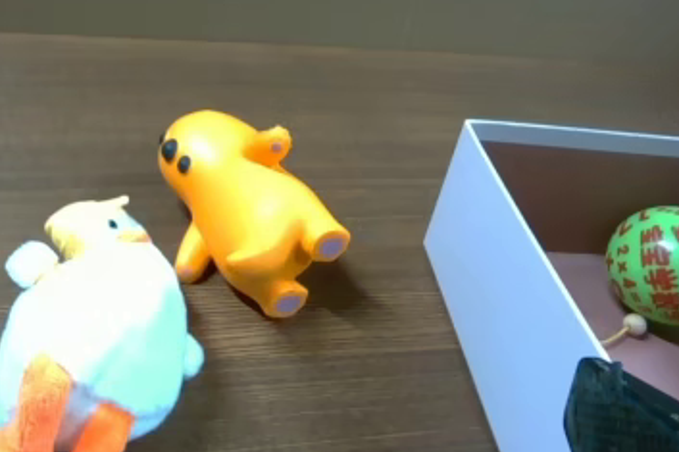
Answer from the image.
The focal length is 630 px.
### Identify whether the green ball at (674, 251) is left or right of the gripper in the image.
right

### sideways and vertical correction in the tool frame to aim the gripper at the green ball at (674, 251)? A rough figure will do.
21 cm right; 11 cm down

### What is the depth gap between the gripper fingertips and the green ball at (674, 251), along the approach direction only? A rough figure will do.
20 cm

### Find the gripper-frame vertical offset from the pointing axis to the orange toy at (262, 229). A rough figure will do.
9 cm down

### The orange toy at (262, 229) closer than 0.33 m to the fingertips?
yes

